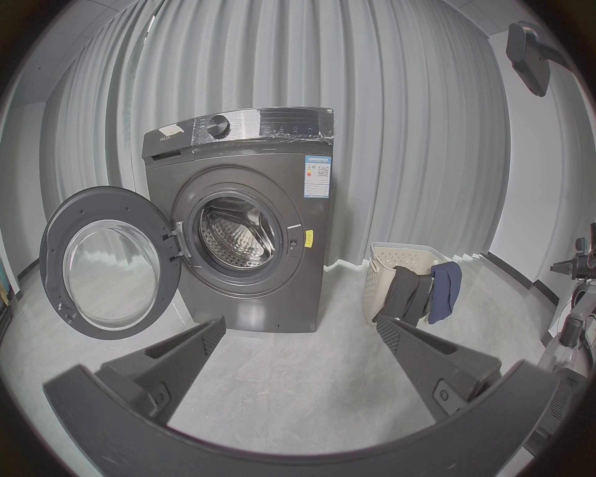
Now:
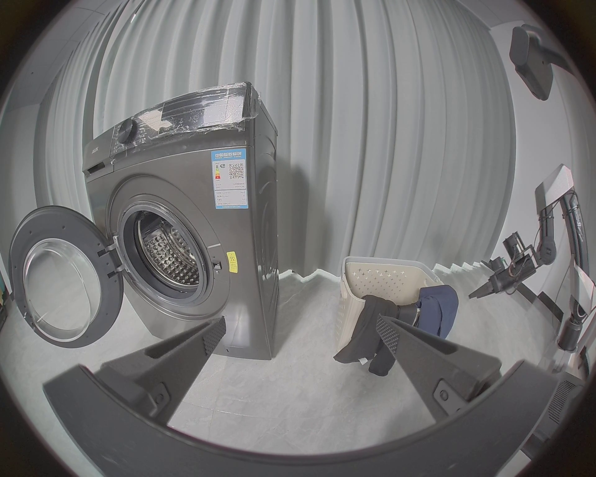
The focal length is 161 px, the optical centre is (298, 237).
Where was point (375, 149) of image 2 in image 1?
[390, 154]
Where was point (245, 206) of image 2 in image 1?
[326, 196]
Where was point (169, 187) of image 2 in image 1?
[261, 178]
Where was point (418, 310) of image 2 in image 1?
[433, 279]
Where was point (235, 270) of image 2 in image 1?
[309, 245]
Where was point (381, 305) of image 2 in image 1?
[407, 274]
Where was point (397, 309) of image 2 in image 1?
[418, 277]
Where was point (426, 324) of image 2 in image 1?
[439, 290]
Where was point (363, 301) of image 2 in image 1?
[394, 270]
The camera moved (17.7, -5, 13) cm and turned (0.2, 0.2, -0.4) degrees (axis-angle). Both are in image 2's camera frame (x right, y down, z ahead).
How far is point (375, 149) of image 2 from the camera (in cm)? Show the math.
In image 1: (390, 154)
Lens distortion: too large to triangulate
Estimated depth ≈ 76.5 cm
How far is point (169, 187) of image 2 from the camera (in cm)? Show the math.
In image 1: (261, 178)
Lens distortion: too large to triangulate
Estimated depth ≈ 27.8 cm
